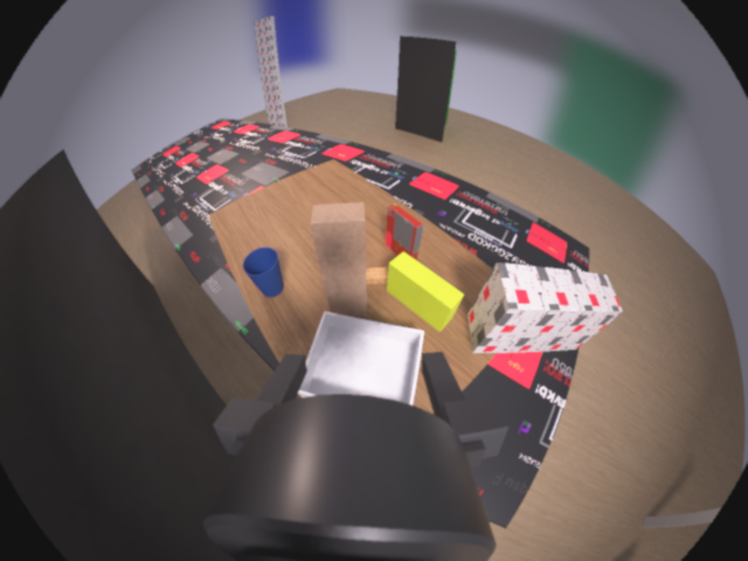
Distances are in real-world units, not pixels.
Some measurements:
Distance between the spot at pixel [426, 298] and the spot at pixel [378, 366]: 11.3 centimeters
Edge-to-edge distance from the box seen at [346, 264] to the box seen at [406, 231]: 10.1 centimeters
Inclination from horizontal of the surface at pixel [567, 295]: 0 deg
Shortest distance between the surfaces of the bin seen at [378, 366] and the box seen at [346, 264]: 1.3 centimeters
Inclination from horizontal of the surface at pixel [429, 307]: 90 deg
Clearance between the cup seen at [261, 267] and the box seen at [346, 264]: 8.1 centimeters
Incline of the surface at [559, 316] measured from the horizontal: 89 deg
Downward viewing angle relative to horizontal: 53 deg
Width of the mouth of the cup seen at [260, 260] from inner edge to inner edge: 5.6 centimeters
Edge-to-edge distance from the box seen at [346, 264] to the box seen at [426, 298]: 3.8 centimeters
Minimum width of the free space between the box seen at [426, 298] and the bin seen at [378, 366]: 3.6 centimeters
